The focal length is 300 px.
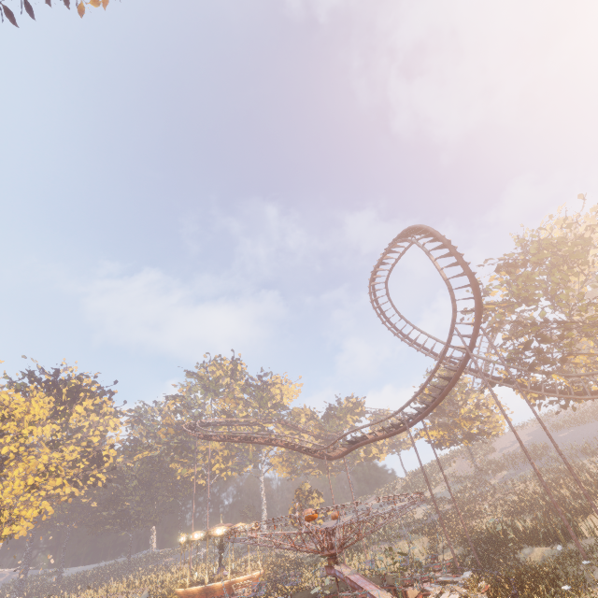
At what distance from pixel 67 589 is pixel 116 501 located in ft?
42.4

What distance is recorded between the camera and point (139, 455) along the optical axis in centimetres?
6844

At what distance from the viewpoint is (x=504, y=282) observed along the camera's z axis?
2602 cm

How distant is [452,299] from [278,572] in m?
34.7

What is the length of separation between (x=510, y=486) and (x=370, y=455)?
80.8 feet

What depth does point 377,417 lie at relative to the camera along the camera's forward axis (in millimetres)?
71688

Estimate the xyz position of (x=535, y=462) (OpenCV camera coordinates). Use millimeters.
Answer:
(32702, 22511, 41281)

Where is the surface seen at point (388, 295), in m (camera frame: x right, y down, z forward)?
(9.55, -0.35, 31.98)

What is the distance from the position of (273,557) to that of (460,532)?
2632 cm

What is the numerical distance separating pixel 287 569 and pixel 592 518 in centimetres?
2830

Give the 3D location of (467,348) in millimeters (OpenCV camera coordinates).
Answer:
(10576, 3135, 18750)

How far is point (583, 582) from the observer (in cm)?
1091

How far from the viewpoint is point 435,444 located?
124ft

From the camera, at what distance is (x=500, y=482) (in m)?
39.6

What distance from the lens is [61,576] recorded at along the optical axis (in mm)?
58031

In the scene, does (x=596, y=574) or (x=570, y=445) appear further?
(x=570, y=445)

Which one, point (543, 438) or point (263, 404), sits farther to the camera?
point (263, 404)

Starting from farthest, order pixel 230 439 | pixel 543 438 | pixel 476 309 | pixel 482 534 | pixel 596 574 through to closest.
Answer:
1. pixel 543 438
2. pixel 230 439
3. pixel 482 534
4. pixel 476 309
5. pixel 596 574

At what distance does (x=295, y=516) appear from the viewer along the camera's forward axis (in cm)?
1131

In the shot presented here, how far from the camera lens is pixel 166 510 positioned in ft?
202

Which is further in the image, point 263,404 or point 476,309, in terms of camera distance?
point 263,404

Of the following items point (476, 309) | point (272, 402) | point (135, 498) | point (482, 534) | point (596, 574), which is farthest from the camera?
point (272, 402)

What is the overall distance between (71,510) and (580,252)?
95947mm
